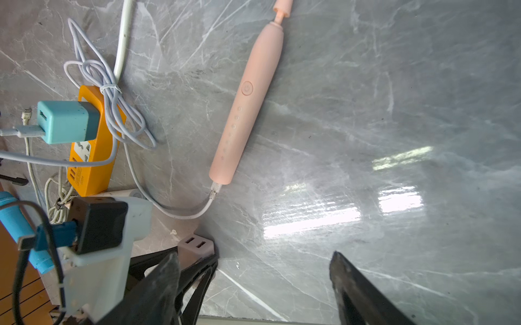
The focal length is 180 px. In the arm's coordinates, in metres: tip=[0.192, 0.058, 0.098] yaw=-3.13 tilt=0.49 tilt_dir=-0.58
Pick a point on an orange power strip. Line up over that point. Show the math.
Orange power strip: pixel (89, 179)
Spot straight below the gripper: (294, 197)
Offset right in the image ≈ -0.298 m
Offset up in the image ≈ -0.015 m (measured in the arm's xy plane; from this camera angle, the point appears above the landing spot)
Image right, in the arm's axes = (cos(yaw), sin(yaw)) = (cos(-3.13), sin(-3.13)) = (-1.000, -0.012)
Image up, in the arm's axes = (-sin(yaw), cos(yaw)) = (0.012, -1.000)
Move = offset right · image right + offset up · image up = -0.298 · (-1.000, -0.012) + (-0.015) · (0.012, -1.000) = (0.298, 0.019) m
Target = tip + move = (0.192, 0.058) + (0.298, 0.019) = (0.490, 0.077) m
Length of the move = √(0.298² + 0.019²) = 0.299 m
Already lined up (within 0.02 m)? 0.299 ≥ 0.02, so no
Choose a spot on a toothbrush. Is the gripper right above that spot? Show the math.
Toothbrush: pixel (263, 61)
Spot straight below the gripper: (294, 197)
Offset right in the image ≈ -0.026 m
Offset up in the image ≈ 0.111 m
Image right, in the arm's axes = (cos(yaw), sin(yaw)) = (cos(-3.13), sin(-3.13)) = (-1.000, -0.012)
Image up, in the arm's axes = (-sin(yaw), cos(yaw)) = (0.012, -1.000)
Move = offset right · image right + offset up · image up = -0.026 · (-1.000, -0.012) + 0.111 · (0.012, -1.000) = (0.027, -0.111) m
Target = tip + move = (0.192, 0.058) + (0.027, -0.111) = (0.219, -0.053) m
Length of the move = √(0.027² + (-0.111)²) = 0.114 m
Lined up (within 0.02 m)? 0.114 ≥ 0.02, so no
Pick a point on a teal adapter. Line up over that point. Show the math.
Teal adapter: pixel (67, 120)
Spot straight below the gripper: (294, 197)
Offset right in the image ≈ -0.240 m
Offset up in the image ≈ 0.067 m
Image right, in the arm's axes = (cos(yaw), sin(yaw)) = (cos(-3.13), sin(-3.13)) = (-1.000, -0.012)
Image up, in the arm's axes = (-sin(yaw), cos(yaw)) = (0.012, -1.000)
Move = offset right · image right + offset up · image up = -0.240 · (-1.000, -0.012) + 0.067 · (0.012, -1.000) = (0.241, -0.064) m
Target = tip + move = (0.192, 0.058) + (0.241, -0.064) = (0.433, -0.006) m
Length of the move = √(0.241² + (-0.064)²) = 0.249 m
Already lined up (within 0.02 m)? 0.249 ≥ 0.02, so no
